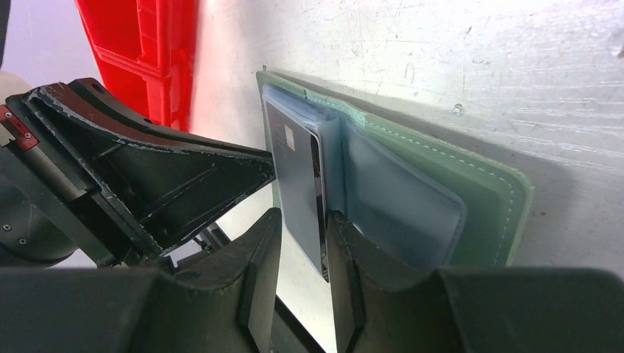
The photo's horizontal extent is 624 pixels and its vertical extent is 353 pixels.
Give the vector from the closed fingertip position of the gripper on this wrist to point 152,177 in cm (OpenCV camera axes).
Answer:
(-8.3, -1.7, 2.5)

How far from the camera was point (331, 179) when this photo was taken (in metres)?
0.142

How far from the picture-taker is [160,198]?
0.179m

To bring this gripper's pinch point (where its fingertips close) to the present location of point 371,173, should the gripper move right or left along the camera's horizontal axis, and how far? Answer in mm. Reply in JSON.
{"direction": "right", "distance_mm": 28}

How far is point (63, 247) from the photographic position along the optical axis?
17.1 cm

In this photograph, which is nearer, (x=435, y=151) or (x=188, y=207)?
(x=435, y=151)

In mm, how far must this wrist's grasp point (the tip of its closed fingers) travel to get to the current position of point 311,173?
21

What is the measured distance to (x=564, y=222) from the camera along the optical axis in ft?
0.267

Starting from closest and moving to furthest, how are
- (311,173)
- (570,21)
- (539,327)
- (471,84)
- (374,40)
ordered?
(539,327)
(570,21)
(471,84)
(374,40)
(311,173)

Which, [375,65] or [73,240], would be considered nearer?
[375,65]

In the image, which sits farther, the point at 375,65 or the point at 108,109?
the point at 108,109

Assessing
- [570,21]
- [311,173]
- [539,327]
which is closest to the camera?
[539,327]

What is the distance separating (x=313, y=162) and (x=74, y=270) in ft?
0.357

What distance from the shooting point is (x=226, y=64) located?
251 millimetres

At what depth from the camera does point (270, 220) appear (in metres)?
0.125

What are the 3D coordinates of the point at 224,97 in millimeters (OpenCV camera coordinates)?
(-74, -68, 277)

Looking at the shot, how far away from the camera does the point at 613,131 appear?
0.068 meters

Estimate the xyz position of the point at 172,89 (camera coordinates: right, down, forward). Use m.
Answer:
(-0.147, -0.093, 0.341)

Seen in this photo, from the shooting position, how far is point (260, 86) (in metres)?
0.205

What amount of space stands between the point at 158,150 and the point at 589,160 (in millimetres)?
172

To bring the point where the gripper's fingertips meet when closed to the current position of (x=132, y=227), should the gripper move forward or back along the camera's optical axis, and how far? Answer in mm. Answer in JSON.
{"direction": "forward", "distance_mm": 19}

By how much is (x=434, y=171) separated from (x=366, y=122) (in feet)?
0.110

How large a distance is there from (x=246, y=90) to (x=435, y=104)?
16.0 centimetres

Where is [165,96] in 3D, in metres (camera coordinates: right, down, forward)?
(-0.156, -0.086, 0.346)

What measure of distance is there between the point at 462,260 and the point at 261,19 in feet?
0.527

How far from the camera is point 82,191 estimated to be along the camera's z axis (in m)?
0.153

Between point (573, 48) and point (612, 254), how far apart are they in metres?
0.049
